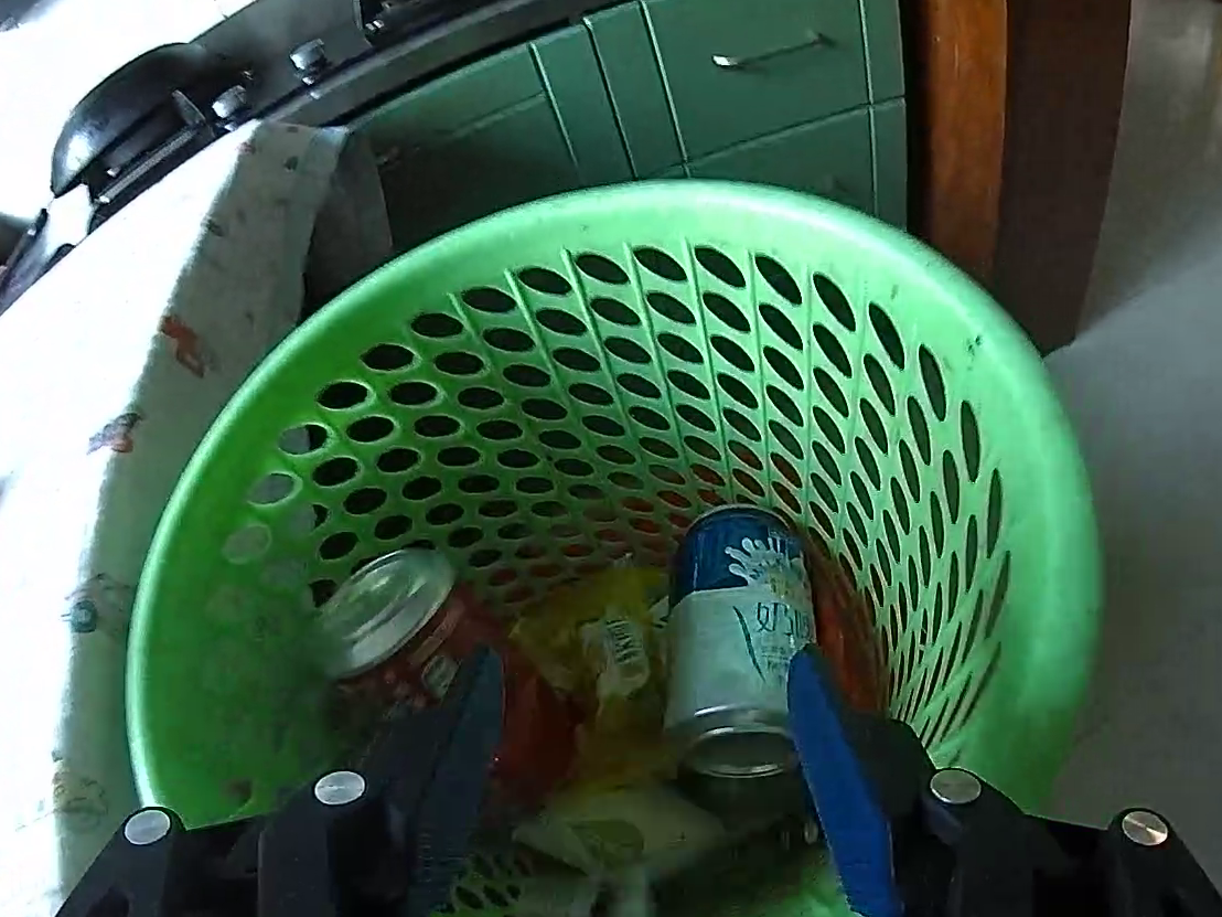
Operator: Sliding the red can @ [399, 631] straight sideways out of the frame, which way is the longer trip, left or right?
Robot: right
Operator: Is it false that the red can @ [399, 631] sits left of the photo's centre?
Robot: no
